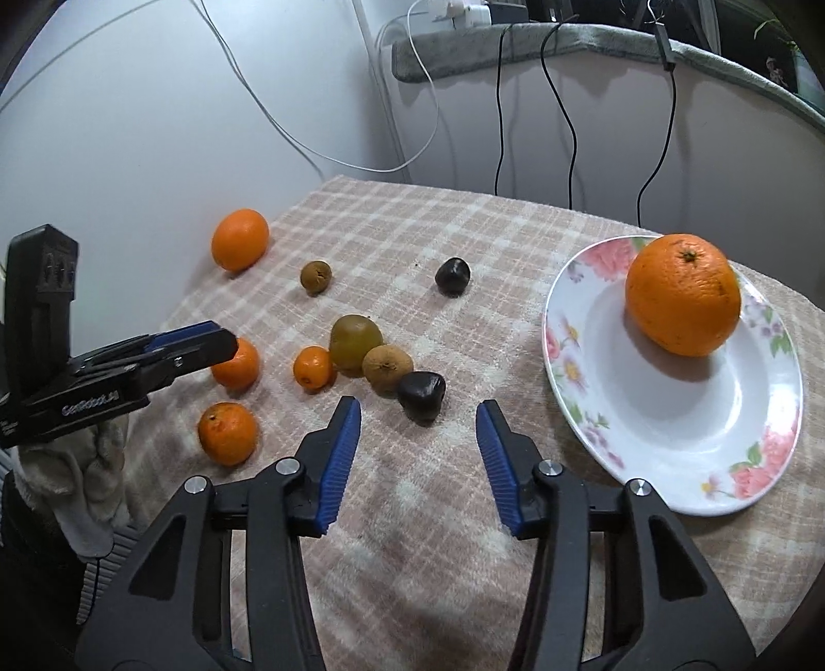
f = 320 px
Question: Cropping steadily from the right border, which object starts losing pixels first: the green plum or the big orange @ (683,294)?
Answer: the big orange

Question: To make the green plum as far from the camera as the big orange @ (683,294), which way would the green plum need to move, away from the camera or toward the camera?
Answer: toward the camera

Question: If you numbered the brown fruit @ (387,369) and the big orange @ (683,294) from right to left, which would get number 1: the brown fruit @ (387,369) or the big orange @ (683,294)?
Answer: the big orange

